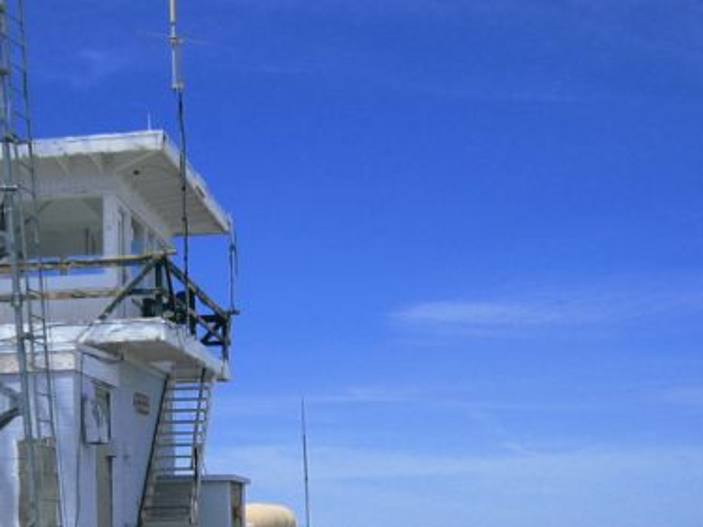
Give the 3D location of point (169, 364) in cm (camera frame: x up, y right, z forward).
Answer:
(-213, -383, 2613)

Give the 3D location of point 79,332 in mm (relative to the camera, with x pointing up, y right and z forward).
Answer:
(-1206, -4770, 21648)

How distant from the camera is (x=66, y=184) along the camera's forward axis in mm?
24492

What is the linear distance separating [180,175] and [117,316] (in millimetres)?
4125

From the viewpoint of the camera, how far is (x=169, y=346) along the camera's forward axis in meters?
22.8

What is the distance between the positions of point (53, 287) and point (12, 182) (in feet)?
16.7

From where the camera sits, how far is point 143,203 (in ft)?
88.0

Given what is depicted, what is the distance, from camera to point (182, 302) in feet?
79.2

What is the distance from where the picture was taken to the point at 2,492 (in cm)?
2010

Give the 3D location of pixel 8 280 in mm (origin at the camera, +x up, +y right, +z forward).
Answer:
(-302, -6513, 23358)

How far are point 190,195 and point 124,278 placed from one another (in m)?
4.46

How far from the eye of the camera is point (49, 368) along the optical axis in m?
20.2

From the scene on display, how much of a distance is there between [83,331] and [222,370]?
5775 millimetres

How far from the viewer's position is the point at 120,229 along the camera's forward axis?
984 inches

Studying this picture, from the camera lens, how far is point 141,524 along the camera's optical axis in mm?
24353

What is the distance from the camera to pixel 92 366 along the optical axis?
21.6m
